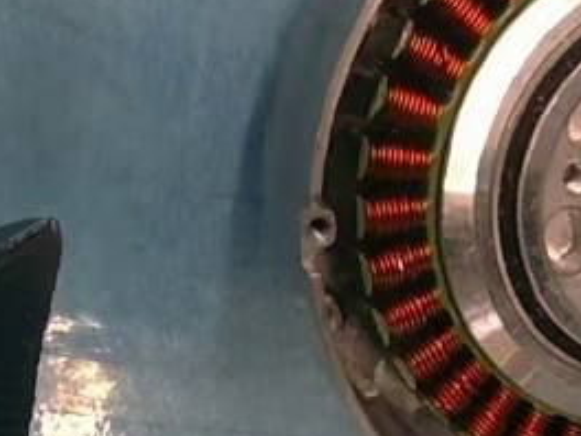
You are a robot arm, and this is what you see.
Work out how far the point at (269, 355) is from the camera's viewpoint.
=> 14.8 cm
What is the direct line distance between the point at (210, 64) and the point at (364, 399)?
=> 5.4 cm
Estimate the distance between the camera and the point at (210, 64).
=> 13.3 cm
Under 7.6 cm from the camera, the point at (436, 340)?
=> no
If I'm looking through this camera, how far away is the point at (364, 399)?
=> 12.2 cm
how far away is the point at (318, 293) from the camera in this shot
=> 11.9 cm
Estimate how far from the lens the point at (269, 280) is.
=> 14.4 cm
